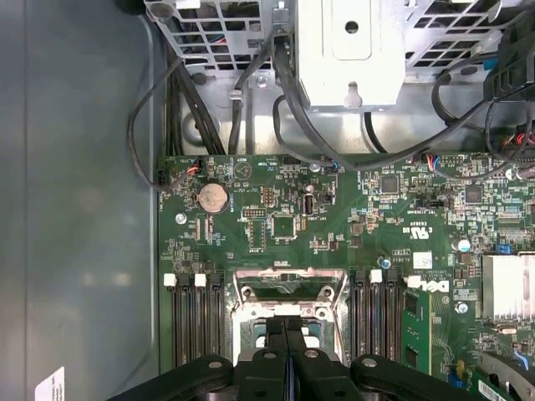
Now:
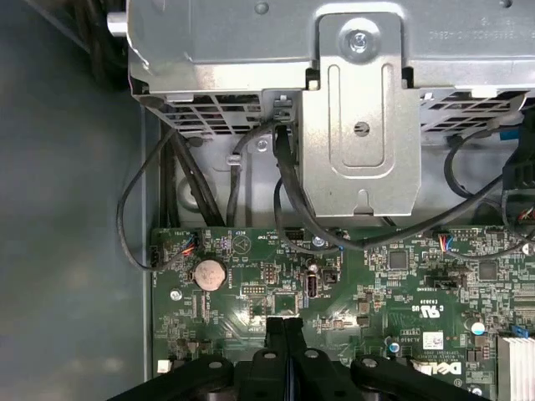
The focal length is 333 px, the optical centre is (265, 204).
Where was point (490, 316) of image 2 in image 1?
[475, 237]
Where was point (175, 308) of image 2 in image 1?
[180, 231]
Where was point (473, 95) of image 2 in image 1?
[453, 1]
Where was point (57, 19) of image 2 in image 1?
out of view
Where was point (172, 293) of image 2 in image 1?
[177, 217]
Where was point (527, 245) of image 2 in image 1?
[510, 170]
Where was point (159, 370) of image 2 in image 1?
[165, 286]
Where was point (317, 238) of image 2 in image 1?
[313, 164]
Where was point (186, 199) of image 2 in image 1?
[191, 133]
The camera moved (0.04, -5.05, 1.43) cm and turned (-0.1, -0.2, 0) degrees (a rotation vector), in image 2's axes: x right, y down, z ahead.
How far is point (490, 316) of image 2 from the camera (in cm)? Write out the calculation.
Same point in image 1: (475, 237)
Lens distortion: small
Without the rotation = (475, 237) rotated by (0.1, 0.2, 0) degrees = (477, 236)
Disparity in y = 236 - 316 = -80 px
Pixels from centre = 236 - 204 = 32 px
Depth = (focal length · move down - pixels from centre · move ahead) / disparity = (333 · (-5.05) - 32 · 1.43) / (-80) = (-1681.65 - 45.76) / (-80) = -1727.41 / (-80) = 21.6 cm
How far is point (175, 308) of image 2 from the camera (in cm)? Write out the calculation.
Same point in image 1: (180, 231)
Lens distortion: small
Without the rotation = (180, 231) rotated by (0.1, 0.2, 0) degrees = (181, 230)
Disparity in y = 230 - 308 = -78 px
Pixels from centre = 230 - 204 = 26 px
Depth = (focal length · move down - pixels from centre · move ahead) / disparity = (333 · (-5.05) - 26 · 1.43) / (-78) = (-1681.65 - 37.18) / (-78) = -1718.83 / (-78) = 22.0 cm
